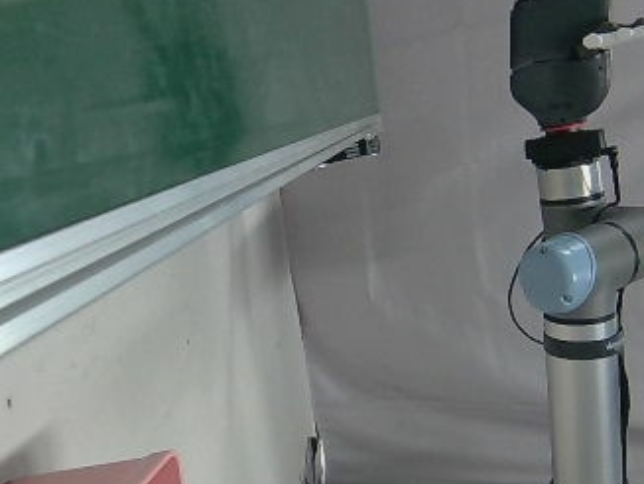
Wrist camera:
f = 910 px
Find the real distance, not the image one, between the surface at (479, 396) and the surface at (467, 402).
~0.02 m
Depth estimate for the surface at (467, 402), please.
~1.51 m
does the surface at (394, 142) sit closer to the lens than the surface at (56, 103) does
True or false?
false
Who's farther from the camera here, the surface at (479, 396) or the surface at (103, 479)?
the surface at (479, 396)
